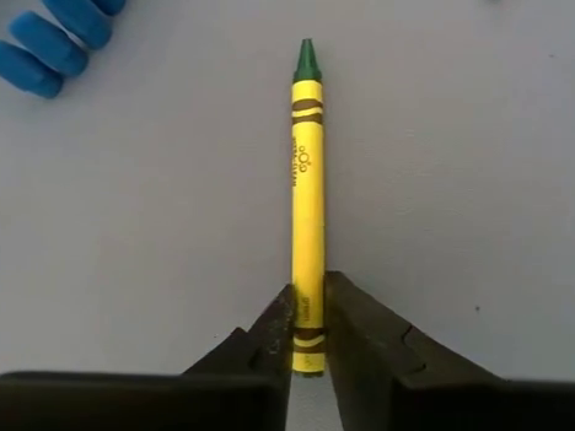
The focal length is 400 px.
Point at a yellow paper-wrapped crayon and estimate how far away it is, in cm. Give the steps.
Position in the image: (306, 184)
Endpoints: (309, 39), (309, 376)
Apparent size = 376 - 39 = 337 px
True size ~ 9.3 cm
Distance = focal length * true size / apparent size = 400 * 9.3 / 337 = 11.0 cm
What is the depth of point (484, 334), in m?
0.10
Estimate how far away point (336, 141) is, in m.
0.11
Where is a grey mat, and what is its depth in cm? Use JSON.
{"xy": [503, 221], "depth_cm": 10.3}
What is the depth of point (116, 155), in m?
0.13
